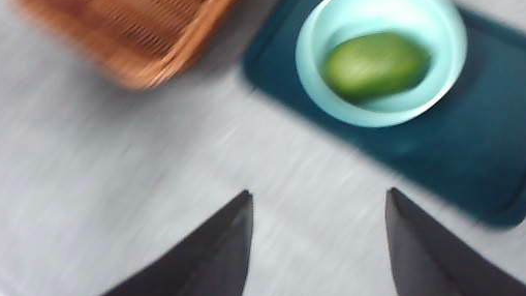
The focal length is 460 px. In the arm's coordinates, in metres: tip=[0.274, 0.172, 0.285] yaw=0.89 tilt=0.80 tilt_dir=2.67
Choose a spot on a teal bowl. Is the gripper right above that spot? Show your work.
Teal bowl: at (381, 3)
Where the gripper would land: (383, 263)
Error right in the picture ≈ 0.011 m
Error up in the picture ≈ 0.195 m
Picture right, in the arm's axes = (cos(yaw), sin(yaw)) = (cos(0.89), sin(0.89)) = (0.629, 0.777)
Picture up, in the arm's axes = (-sin(yaw), cos(yaw)) = (-0.777, 0.629)
Move = error right × picture right + error up × picture up = 0.011 × (0.629, 0.777) + 0.195 × (-0.777, 0.629) = (-0.145, 0.131) m
Goal = tip + move = (0.274, 0.172) + (-0.145, 0.131) = (0.129, 0.303) m
Length of the move = √((-0.145)² + 0.131²) = 0.195 m
Lined up (within 0.02 m)? 0.195 ≥ 0.02, so no
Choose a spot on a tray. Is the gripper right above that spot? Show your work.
Tray: at (485, 146)
Where the gripper would land: (383, 263)
Error right in the picture ≈ 0.084 m
Error up in the picture ≈ 0.087 m
Picture right, in the arm's axes = (cos(yaw), sin(yaw)) = (cos(0.89), sin(0.89)) = (0.629, 0.777)
Picture up, in the arm's axes = (-sin(yaw), cos(yaw)) = (-0.777, 0.629)
Move = error right × picture right + error up × picture up = 0.084 × (0.629, 0.777) + 0.087 × (-0.777, 0.629) = (-0.015, 0.120) m
Goal = tip + move = (0.274, 0.172) + (-0.015, 0.120) = (0.259, 0.292) m
Length of the move = √((-0.015)² + 0.120²) = 0.121 m
Lined up (within 0.02 m)? 0.121 ≥ 0.02, so no
